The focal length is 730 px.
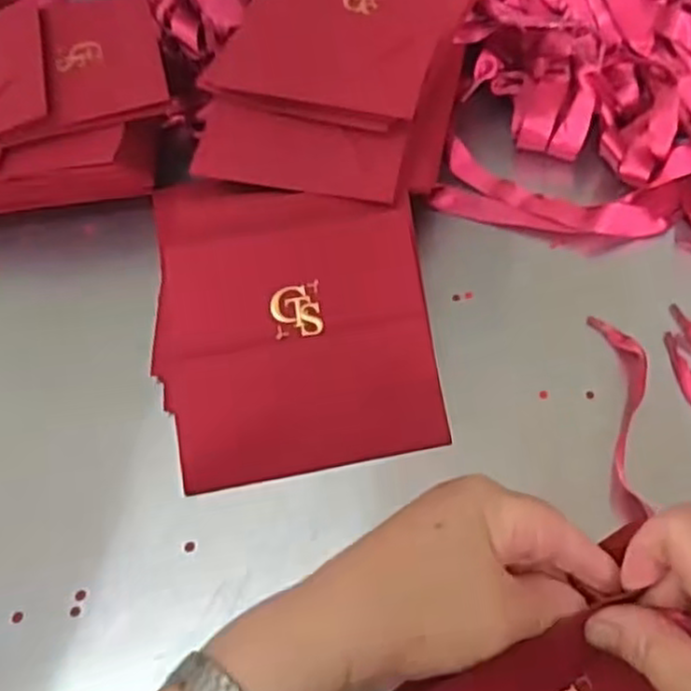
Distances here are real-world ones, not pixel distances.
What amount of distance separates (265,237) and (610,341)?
21.6cm

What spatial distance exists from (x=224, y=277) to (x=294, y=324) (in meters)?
0.056

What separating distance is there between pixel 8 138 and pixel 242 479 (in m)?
0.265

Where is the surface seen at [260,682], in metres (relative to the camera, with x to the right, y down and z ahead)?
(-0.024, 0.106, 0.252)

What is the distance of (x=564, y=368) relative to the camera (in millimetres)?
415

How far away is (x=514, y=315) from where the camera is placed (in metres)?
0.438

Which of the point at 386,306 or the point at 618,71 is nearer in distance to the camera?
the point at 386,306

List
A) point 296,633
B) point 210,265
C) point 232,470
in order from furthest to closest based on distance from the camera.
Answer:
point 210,265
point 232,470
point 296,633

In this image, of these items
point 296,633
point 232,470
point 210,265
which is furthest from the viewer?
point 210,265

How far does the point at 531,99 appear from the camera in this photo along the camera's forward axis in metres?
0.490

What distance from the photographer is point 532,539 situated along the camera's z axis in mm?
283

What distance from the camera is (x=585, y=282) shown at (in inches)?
17.64

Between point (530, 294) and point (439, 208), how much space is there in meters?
0.088

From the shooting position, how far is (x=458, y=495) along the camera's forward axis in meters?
0.287

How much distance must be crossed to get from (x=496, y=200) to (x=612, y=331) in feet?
0.401

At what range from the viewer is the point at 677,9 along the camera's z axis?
466 mm

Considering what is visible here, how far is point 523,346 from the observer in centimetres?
42.7

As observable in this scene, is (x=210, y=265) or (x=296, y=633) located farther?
(x=210, y=265)

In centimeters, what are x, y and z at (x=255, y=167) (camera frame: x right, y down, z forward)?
(-5.6, -11.7, 48.0)

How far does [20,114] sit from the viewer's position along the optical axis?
48.9 cm

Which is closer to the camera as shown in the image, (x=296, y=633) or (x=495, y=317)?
(x=296, y=633)

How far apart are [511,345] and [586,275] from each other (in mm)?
74

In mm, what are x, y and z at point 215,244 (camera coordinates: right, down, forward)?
(-76, -64, 460)
